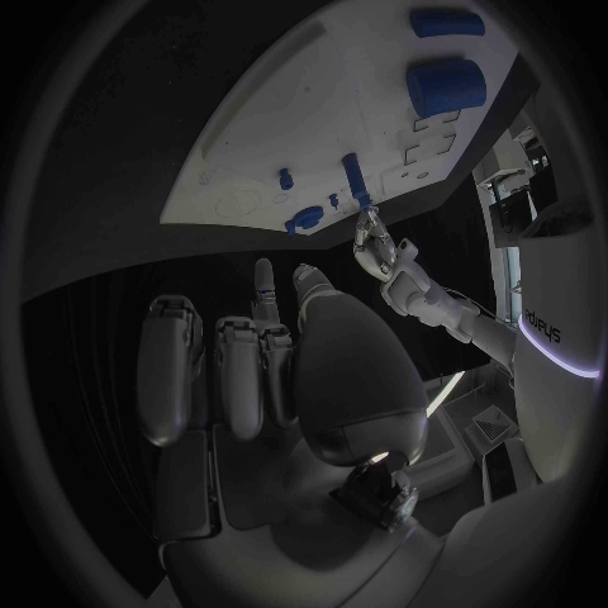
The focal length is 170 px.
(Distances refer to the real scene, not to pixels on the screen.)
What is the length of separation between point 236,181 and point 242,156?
0.05 metres

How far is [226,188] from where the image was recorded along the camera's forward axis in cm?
16.0

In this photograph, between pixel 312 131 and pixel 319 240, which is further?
pixel 319 240

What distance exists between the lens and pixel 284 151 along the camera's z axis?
12.3cm

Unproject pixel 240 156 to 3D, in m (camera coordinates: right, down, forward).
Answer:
(-0.047, -0.092, 0.109)

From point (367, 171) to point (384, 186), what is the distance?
0.08m

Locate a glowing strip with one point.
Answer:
[554,359]

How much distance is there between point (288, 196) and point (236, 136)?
14.4 cm

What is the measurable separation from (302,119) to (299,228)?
301mm

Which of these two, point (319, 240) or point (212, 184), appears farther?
point (319, 240)

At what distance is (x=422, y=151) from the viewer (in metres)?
0.14

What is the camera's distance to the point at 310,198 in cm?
25.5

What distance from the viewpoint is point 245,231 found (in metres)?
0.31

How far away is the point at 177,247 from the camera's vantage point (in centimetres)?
24.0

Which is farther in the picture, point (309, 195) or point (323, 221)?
point (323, 221)

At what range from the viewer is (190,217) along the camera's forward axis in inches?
6.98

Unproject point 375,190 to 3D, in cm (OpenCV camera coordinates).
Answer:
(14.5, -17.2, 27.8)

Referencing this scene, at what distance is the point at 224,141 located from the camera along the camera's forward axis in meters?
0.09
